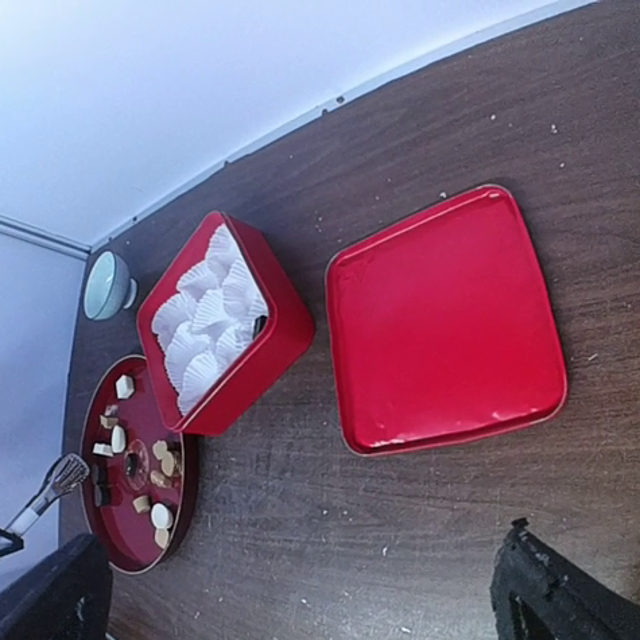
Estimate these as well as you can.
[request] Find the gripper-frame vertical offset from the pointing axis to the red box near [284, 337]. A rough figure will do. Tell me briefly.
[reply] It's 9 cm down in the gripper's frame.
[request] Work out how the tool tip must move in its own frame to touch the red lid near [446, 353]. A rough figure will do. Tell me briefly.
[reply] It's 11 cm right, 7 cm down and 23 cm forward.
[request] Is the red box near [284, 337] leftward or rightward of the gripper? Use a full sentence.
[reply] From the hand's current position, the red box near [284, 337] is to the left.
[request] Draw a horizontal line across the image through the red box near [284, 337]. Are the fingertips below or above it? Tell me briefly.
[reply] In the image, the fingertips are below the red box near [284, 337].
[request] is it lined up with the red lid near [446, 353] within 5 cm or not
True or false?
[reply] False
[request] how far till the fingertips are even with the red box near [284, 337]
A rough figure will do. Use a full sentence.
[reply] In the pointing direction, the distance still to close between the jaws and the red box near [284, 337] is 30 cm.
